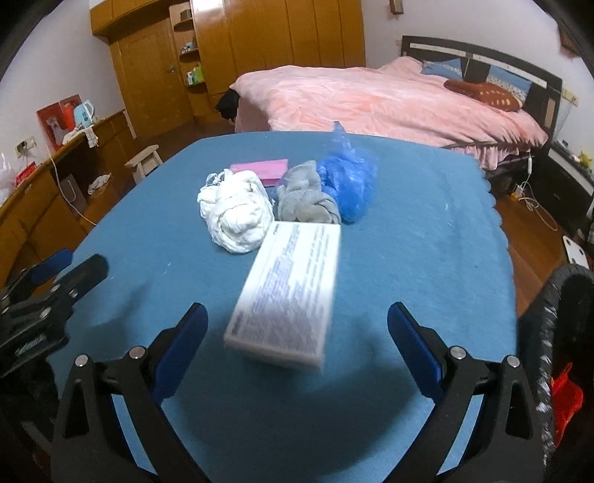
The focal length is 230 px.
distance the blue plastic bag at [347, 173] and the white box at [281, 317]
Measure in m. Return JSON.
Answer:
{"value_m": 0.136}
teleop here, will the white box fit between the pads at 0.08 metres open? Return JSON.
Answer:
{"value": true}
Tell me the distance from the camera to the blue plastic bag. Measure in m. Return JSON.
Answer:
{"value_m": 0.192}
